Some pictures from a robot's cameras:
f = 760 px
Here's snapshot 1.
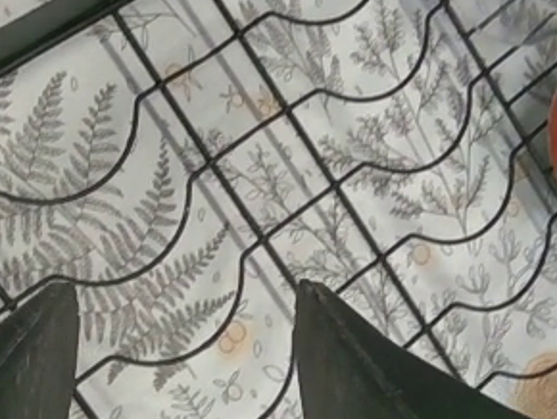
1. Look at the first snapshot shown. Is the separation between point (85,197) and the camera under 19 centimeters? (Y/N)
N
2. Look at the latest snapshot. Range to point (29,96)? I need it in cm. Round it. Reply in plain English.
Point (29,96) has a depth from the camera of 28 centimeters.
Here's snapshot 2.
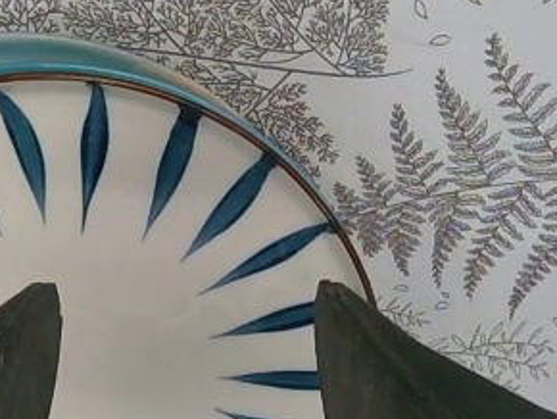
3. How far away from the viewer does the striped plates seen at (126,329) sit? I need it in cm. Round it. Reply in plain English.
From the viewpoint of this photo, the striped plates seen at (126,329) are 25 centimeters away.
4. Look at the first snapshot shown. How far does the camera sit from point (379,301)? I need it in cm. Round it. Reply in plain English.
Point (379,301) lies at roughly 34 centimeters from the camera.
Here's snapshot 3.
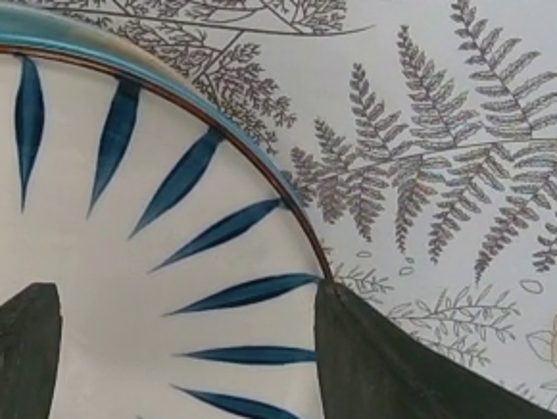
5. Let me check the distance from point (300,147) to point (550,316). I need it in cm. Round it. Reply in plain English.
Straight-line distance, point (300,147) to point (550,316): 12 centimeters.
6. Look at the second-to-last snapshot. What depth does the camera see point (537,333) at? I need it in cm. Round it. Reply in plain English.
In camera coordinates, point (537,333) has a depth of 29 centimeters.
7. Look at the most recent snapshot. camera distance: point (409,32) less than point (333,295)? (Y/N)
N
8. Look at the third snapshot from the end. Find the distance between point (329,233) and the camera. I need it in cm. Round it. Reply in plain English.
The z-distance from the camera to point (329,233) is 33 centimeters.
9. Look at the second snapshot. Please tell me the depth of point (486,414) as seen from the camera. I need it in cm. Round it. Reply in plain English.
Point (486,414) sits 9 centimeters from the camera.
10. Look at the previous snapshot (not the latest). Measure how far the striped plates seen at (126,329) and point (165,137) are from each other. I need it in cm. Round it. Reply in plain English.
Going straight from the striped plates seen at (126,329) to point (165,137) covers 7 centimeters.
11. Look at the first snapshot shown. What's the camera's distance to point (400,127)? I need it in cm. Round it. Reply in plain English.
The distance between the camera and point (400,127) comes out to 34 centimeters.
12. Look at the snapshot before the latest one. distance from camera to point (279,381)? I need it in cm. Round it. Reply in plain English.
The depth of point (279,381) is 25 centimeters.
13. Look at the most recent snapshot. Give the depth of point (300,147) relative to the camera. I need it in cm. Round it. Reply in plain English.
The camera is separated from point (300,147) by 25 centimeters.
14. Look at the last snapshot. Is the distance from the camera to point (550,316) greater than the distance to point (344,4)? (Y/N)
Y
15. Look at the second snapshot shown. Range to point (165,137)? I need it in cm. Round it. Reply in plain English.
The camera depth at point (165,137) is 22 centimeters.
